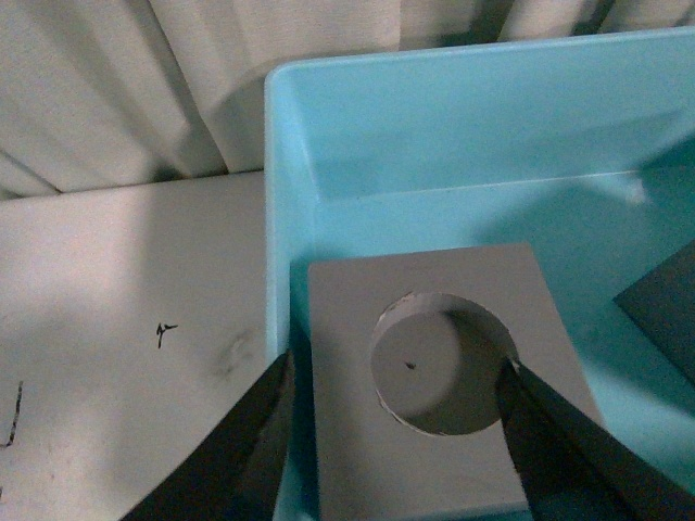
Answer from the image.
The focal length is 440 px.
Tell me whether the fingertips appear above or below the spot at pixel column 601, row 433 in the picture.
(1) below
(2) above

2

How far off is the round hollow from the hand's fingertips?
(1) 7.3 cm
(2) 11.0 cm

1

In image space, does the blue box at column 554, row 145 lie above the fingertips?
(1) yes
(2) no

1

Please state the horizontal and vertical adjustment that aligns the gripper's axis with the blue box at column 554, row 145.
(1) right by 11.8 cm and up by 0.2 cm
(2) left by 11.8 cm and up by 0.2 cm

1

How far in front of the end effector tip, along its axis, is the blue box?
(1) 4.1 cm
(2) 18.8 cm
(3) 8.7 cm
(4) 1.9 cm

2

